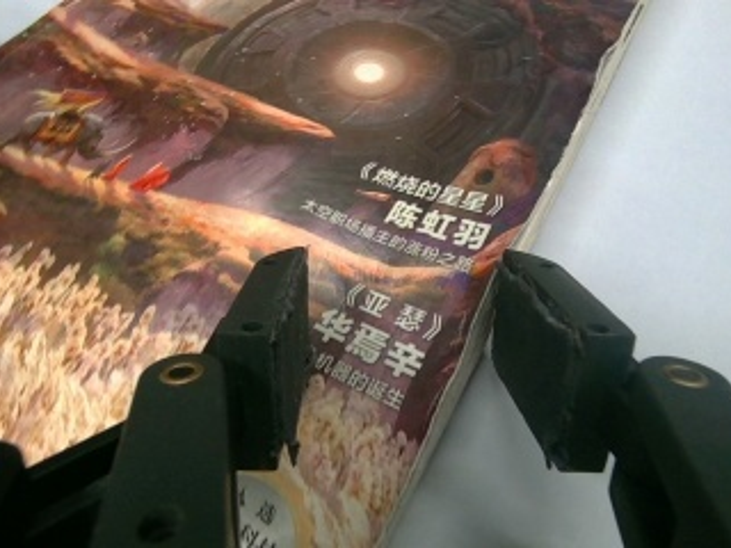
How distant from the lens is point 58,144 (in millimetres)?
143

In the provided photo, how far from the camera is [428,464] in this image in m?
0.103

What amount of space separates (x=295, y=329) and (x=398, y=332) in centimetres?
3.2

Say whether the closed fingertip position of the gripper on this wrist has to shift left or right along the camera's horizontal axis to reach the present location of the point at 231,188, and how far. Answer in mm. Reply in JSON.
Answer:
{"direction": "left", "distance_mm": 44}

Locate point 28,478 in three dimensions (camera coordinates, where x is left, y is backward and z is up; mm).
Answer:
(39, -57, -24)

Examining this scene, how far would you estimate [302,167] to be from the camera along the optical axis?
0.441 feet

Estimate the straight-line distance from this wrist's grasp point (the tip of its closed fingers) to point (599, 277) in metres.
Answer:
0.048

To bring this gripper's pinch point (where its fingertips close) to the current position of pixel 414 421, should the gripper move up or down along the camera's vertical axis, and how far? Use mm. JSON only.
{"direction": "down", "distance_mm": 23}

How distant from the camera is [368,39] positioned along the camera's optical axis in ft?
0.517

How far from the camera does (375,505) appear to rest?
0.302 feet

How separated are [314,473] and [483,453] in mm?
35

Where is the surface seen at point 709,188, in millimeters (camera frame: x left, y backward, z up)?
(-90, -130, 23)

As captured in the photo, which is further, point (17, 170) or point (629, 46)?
point (629, 46)

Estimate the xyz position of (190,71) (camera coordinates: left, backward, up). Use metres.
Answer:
(0.055, -0.155, 0.064)

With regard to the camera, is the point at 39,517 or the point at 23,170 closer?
the point at 39,517

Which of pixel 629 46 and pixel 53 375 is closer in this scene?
pixel 53 375

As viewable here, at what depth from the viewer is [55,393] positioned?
0.354 ft

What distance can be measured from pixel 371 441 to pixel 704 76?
14.9 centimetres

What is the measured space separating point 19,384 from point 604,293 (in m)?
0.135

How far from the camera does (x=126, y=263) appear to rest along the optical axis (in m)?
0.122

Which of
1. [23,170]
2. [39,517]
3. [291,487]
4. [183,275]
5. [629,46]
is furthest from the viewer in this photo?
[629,46]

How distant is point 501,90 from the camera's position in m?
0.141

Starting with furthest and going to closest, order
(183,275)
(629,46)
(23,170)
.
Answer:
1. (629,46)
2. (23,170)
3. (183,275)

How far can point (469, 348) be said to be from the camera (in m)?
0.106

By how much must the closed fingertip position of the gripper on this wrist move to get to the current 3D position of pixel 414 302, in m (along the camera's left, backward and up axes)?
(-0.003, 0.001, 0.000)

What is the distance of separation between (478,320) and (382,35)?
103 mm
